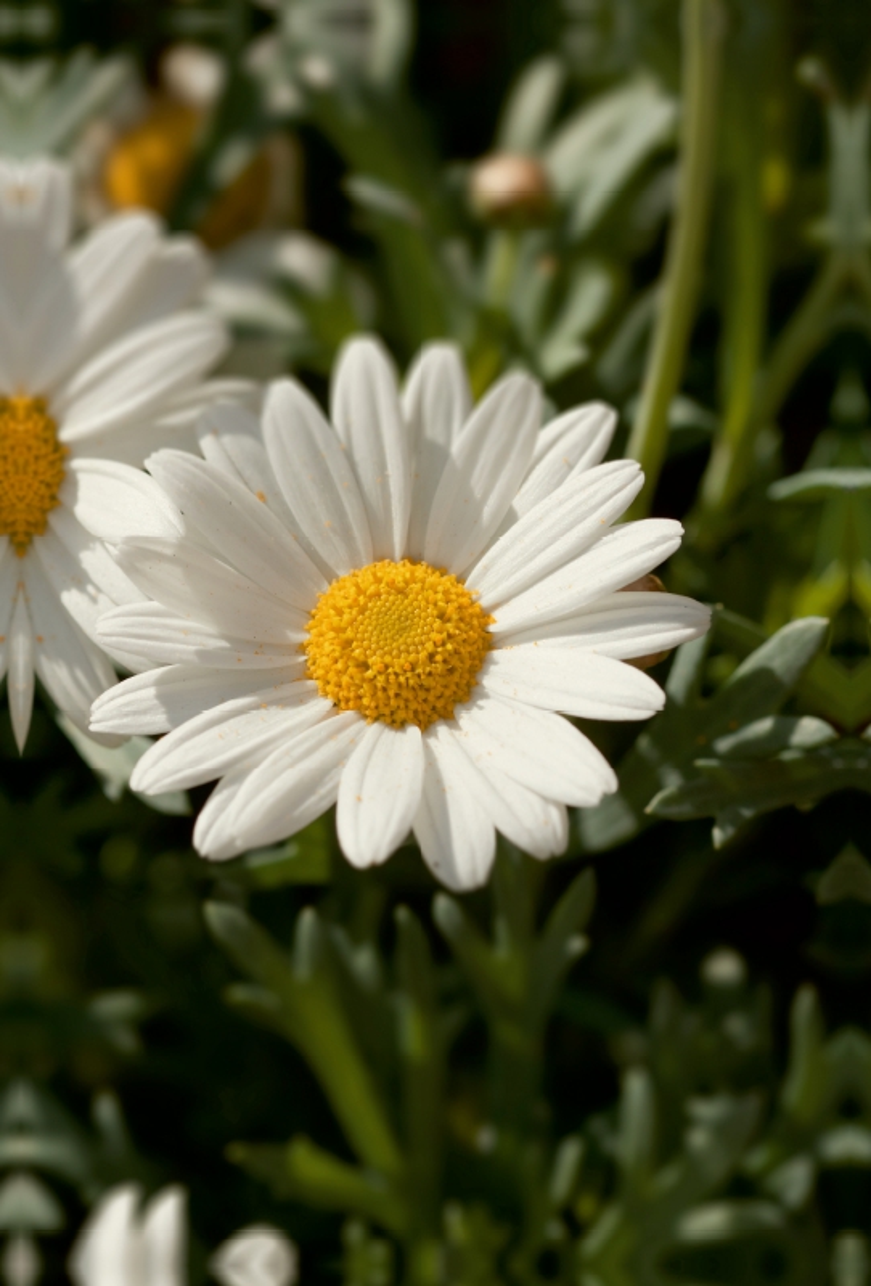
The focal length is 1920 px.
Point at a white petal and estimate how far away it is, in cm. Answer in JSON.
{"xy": [375, 441], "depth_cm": 17.1}
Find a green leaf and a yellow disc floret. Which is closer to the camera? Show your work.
Green leaf: pixel (315, 1024), depth: about 19.2 cm
Yellow disc floret: pixel (397, 643), depth: about 16.3 cm
Comparison: 16.3 < 19.2
Closer to the camera: yellow disc floret
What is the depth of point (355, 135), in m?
0.23
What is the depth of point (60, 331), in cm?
18.4
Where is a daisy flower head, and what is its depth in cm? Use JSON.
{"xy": [391, 618], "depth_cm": 16.6}
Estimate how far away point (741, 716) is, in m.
0.17
